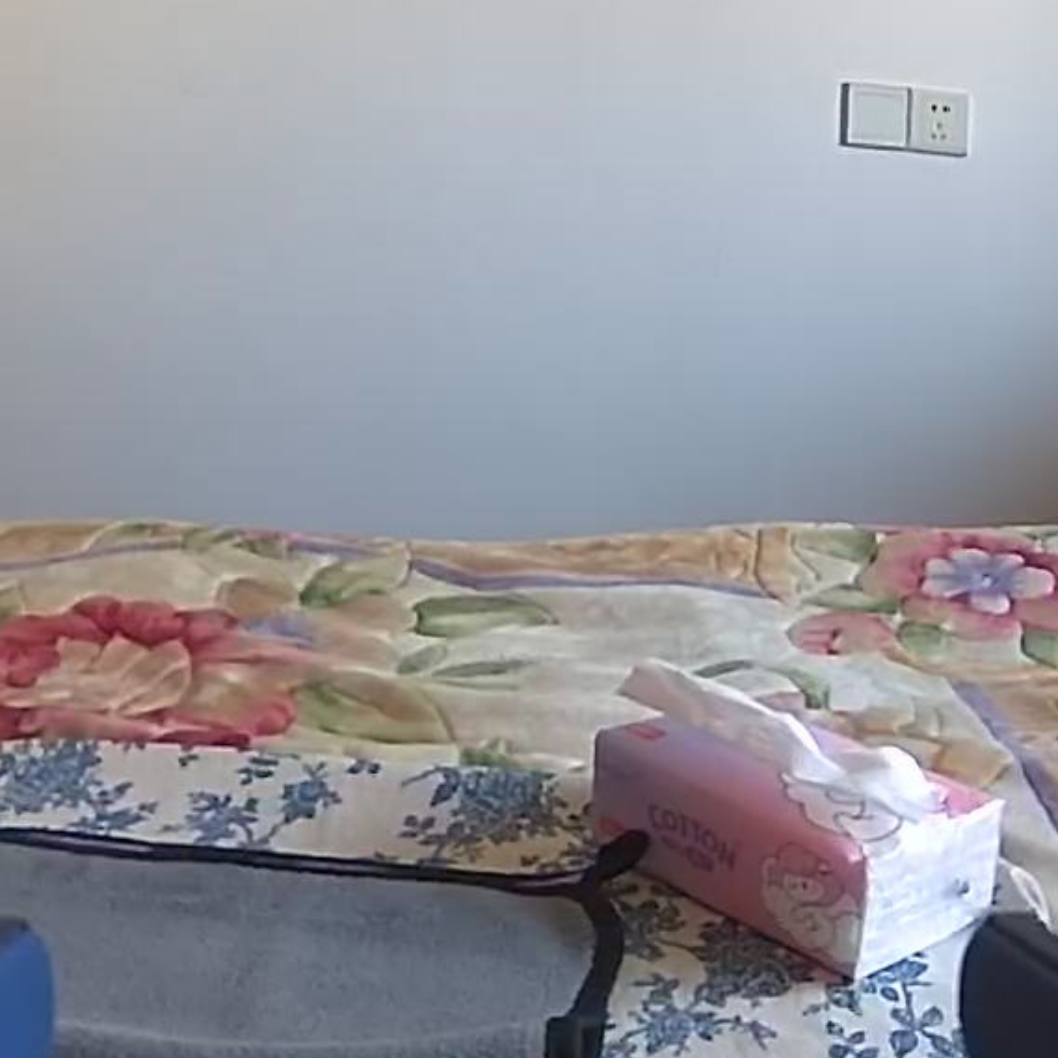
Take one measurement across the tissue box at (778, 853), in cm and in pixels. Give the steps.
Physical span ≈ 17.2 cm
Edges: (598, 815), (991, 899)
Apparent span = sqrt((991 - 598)^2 + (899 - 815)^2) = 402 px
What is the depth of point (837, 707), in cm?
82.7
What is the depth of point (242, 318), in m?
1.81
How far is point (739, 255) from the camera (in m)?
1.75
